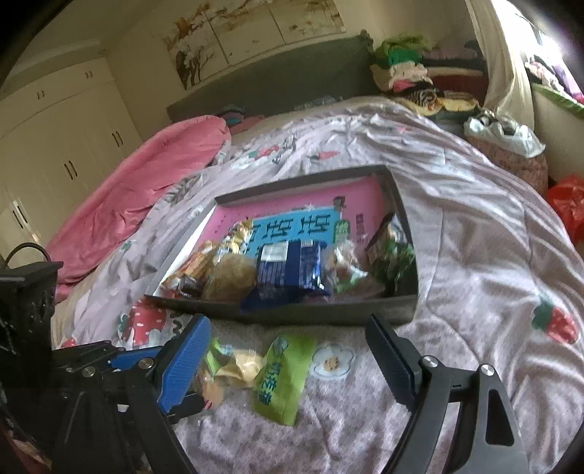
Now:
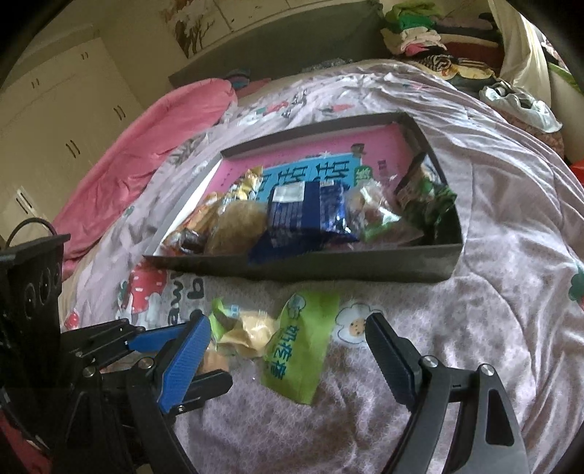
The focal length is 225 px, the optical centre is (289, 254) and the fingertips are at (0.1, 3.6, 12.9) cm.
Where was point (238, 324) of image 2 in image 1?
[232, 360]
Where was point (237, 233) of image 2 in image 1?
[230, 284]
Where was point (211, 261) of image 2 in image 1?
[208, 306]
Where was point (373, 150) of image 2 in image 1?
[353, 203]
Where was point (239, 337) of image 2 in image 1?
[232, 371]
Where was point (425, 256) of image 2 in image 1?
[386, 306]
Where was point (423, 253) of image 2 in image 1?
[384, 304]
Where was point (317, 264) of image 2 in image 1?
[297, 313]
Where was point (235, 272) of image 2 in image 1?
[229, 316]
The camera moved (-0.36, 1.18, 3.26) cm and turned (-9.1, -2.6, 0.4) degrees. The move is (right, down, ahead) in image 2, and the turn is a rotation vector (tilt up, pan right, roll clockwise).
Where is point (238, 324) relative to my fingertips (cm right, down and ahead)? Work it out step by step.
Same point in image 1: (232, 360)
Lens distortion: too large to triangulate
Depth: about 13.8 cm
Right of the camera: about -3.3 cm
Down from the camera: about 4.5 cm
Offset = (right, down, depth) - fingertips = (-3.3, 4.5, 13.8) - (0.1, 3.6, 12.9) = (-3.4, 0.9, 0.9) cm
Would closing now pinch that exact spot? maybe
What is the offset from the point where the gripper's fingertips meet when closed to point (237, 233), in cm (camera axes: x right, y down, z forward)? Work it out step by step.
Same point in image 1: (230, 284)
Lens distortion: too large to triangulate
Depth: about 17.7 cm
Right of the camera = (x - centre x) * depth / focal length = (237 - 289) * 17.7 / 225 = -4.1 cm
Down from the camera = (y - centre y) * depth / focal length = (233 - 254) * 17.7 / 225 = -1.7 cm
Offset = (right, down, depth) - fingertips = (-4.1, -1.7, 17.7) - (0.1, 3.6, 12.9) = (-4.2, -5.3, 4.8) cm
Would closing now pinch that exact spot? no
